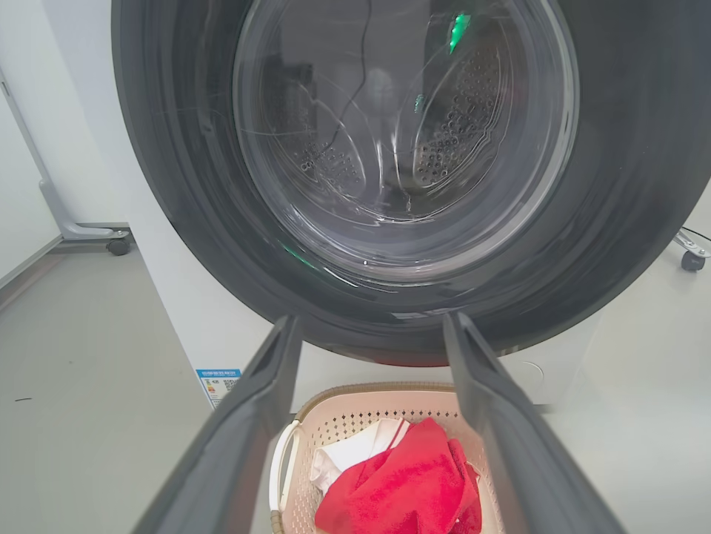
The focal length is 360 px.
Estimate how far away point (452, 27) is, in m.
0.311
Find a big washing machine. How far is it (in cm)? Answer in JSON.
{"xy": [395, 162], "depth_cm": 39.1}
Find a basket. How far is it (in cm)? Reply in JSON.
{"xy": [349, 406], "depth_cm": 46.8}
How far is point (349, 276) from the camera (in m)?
0.393
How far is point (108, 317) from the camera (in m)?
0.808
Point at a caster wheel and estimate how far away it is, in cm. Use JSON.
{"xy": [691, 262], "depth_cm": 92.5}
